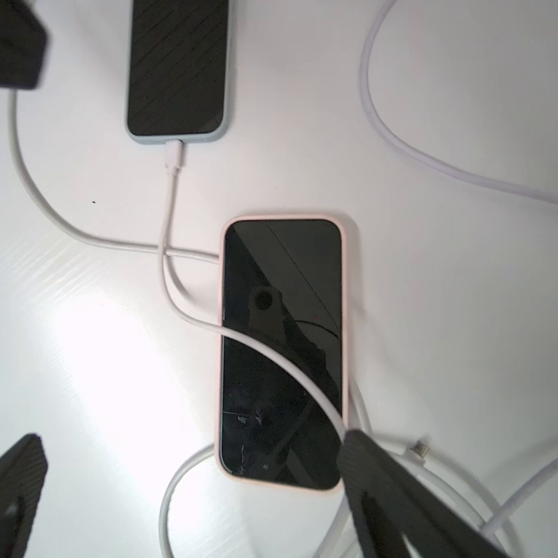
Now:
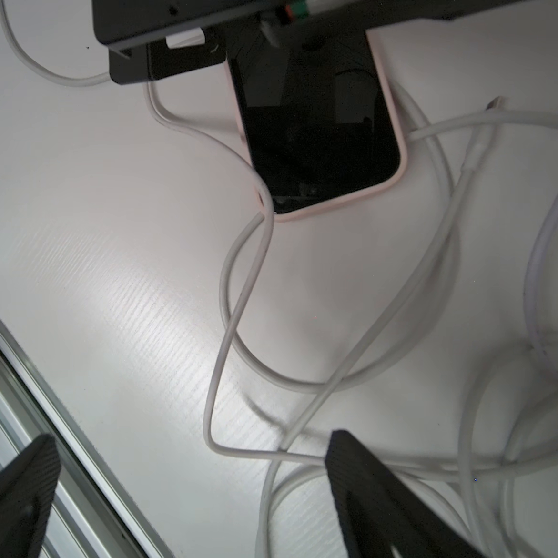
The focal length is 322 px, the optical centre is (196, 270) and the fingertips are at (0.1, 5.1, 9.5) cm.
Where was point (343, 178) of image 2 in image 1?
[291, 472]
